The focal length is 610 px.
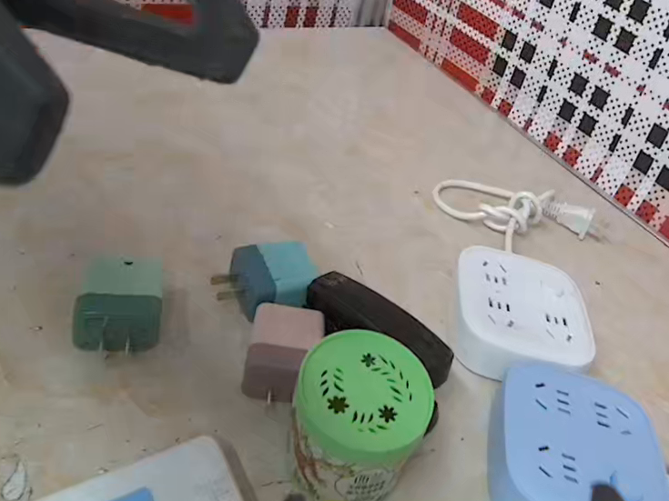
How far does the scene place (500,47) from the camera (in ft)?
2.435

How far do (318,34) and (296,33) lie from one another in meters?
0.031

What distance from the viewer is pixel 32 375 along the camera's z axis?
0.340m

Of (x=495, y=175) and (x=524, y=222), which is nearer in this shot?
(x=524, y=222)

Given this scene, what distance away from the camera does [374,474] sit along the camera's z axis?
29.5 centimetres

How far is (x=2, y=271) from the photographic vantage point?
38.5 centimetres

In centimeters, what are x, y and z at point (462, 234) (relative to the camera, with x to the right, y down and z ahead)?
(11.3, -1.4, 51.0)

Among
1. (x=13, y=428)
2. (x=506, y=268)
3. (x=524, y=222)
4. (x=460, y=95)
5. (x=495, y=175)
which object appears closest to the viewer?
(x=13, y=428)

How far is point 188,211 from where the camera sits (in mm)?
459

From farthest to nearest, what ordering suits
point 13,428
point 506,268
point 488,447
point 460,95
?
1. point 460,95
2. point 506,268
3. point 488,447
4. point 13,428

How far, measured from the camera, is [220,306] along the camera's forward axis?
1.303ft

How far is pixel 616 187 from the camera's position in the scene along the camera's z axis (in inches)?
26.35

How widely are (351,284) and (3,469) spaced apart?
0.606ft

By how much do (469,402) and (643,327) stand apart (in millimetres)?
192

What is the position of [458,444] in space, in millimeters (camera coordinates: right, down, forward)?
(74, 103, 357)

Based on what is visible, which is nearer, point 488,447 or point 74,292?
point 488,447

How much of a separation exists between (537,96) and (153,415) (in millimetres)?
576

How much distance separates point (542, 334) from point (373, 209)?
17.6cm

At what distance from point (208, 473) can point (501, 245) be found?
31.6 cm

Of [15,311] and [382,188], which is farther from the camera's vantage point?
[382,188]

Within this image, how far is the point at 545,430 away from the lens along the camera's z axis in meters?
0.337

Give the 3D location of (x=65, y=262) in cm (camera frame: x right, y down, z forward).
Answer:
(-15.5, 0.4, 39.9)

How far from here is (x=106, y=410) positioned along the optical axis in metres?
0.334
